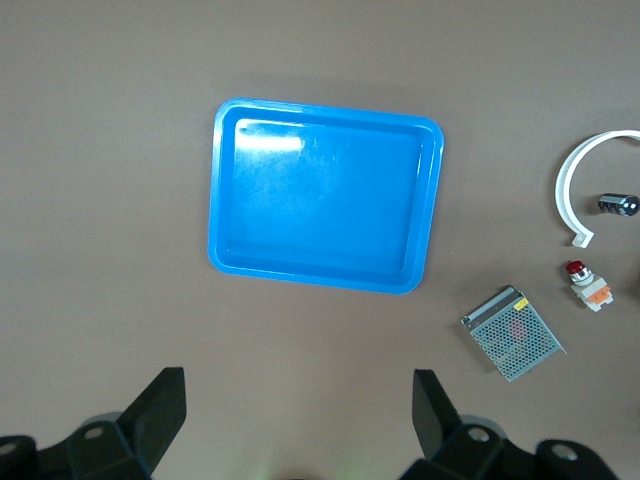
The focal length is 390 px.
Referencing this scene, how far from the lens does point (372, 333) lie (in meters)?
0.645

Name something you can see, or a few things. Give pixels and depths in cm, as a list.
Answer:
- blue tray [325, 195]: 60.5 cm

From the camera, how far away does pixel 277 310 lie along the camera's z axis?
2.114ft

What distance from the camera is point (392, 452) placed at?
68.6cm

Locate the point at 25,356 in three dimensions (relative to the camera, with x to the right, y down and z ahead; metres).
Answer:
(-0.527, 0.199, 0.680)

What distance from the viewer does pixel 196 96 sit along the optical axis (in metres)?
0.585

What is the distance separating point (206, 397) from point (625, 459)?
0.737 m

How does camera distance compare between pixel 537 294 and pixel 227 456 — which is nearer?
pixel 537 294

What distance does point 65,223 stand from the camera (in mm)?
630

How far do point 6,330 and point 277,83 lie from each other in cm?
63.0

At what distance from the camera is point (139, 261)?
63.8 cm

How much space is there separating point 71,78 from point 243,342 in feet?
1.620

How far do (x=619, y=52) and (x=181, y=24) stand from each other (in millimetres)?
634

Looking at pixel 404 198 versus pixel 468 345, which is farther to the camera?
pixel 468 345

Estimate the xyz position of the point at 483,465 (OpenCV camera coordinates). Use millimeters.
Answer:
(38, 53, 92)

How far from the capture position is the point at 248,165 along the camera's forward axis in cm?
60.1

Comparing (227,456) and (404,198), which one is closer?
(404,198)

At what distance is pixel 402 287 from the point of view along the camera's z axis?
0.596 metres
